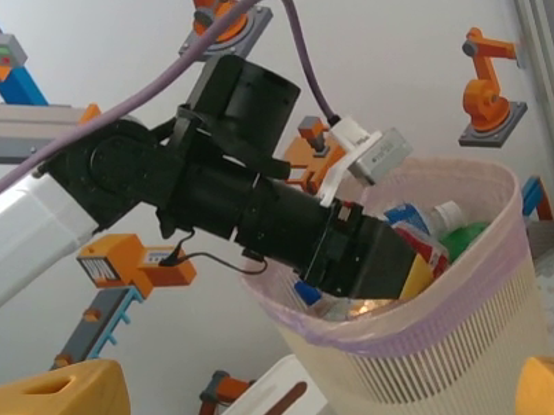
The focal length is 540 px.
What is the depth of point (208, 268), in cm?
73.4
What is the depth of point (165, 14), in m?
0.634
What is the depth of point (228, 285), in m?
0.750
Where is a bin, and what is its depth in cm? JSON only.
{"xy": [419, 375], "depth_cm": 43.5}
